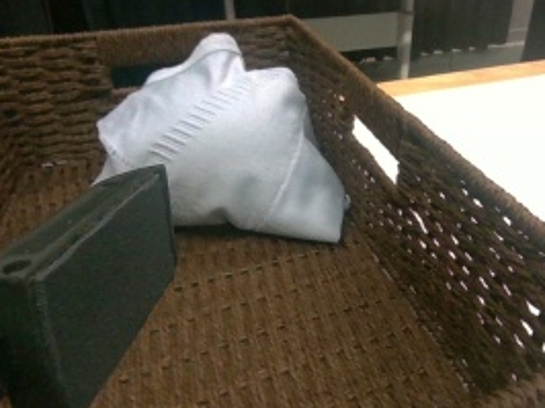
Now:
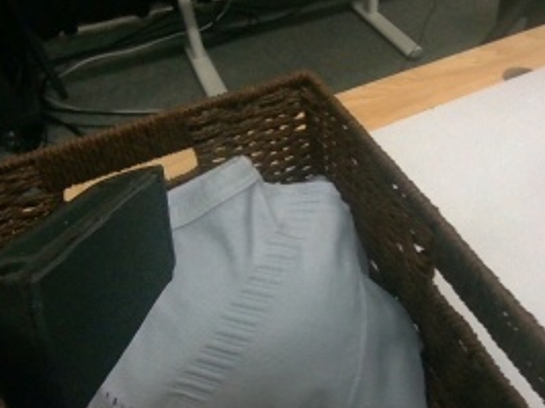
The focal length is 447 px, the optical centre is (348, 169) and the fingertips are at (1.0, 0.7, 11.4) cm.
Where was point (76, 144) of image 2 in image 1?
[125, 32]
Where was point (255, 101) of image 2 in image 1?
[251, 31]
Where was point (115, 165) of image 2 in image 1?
[148, 55]
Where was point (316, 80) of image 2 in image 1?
[299, 23]
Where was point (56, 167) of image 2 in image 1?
[109, 45]
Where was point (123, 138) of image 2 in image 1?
[157, 36]
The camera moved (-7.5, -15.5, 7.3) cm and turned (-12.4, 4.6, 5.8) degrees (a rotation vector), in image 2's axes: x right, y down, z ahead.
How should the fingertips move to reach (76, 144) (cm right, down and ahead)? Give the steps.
Same point in image 1: (125, 32)
Lens distortion: small
Corrected for the turn = (125, 32) rotated by (12.4, -4.6, -5.8) degrees = (34, -63)
Shift in y = -63 − 144 = -207 px
Pixels from centre = -63 − 169 = -232 px
Depth = (focal length × move down − pixels from centre × move ahead) ÷ shift = (447 × (-15.5) − (-232) × 7.3) ÷ (-207) = (-6928.5 − (-1693.6)) ÷ (-207) = -5234.9 ÷ (-207) = 25.3 cm
Right of the camera = (x − centre x) × depth ÷ focal length = (76 − 348) × 25.3 ÷ 447 = -15.4 cm
Down from the camera = (y − centre y) × depth ÷ focal length = (144 − 169) × 25.3 ÷ 447 = -1.4 cm
Offset = (right, down, depth) − fingertips = (-15.4, -1.4, 25.3) − (1.0, 0.7, 11.4) = (-16.4, -2.1, 13.9) cm
Between the fingers? no
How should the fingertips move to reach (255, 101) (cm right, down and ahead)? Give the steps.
Same point in image 1: (251, 31)
Lens distortion: small
Corrected for the turn = (251, 31) rotated by (12.4, -4.6, -5.8) degrees = (181, -75)
Shift in y = -75 − 101 = -176 px
Pixels from centre = -75 − 169 = -244 px
Depth = (focal length × move down − pixels from centre × move ahead) ÷ shift = (447 × (-15.5) − (-244) × 7.3) ÷ (-176) = (-6928.5 − (-1781.2)) ÷ (-176) = -5147.3 ÷ (-176) = 29.2 cm
Right of the camera = (x − centre x) × depth ÷ focal length = (255 − 348) × 29.2 ÷ 447 = -6.1 cm
Down from the camera = (y − centre y) × depth ÷ focal length = (101 − 169) × 29.2 ÷ 447 = -4.4 cm
Offset = (right, down, depth) − fingertips = (-6.1, -4.4, 29.2) − (1.0, 0.7, 11.4) = (-7.1, -5.1, 17.8) cm
Between the fingers? no
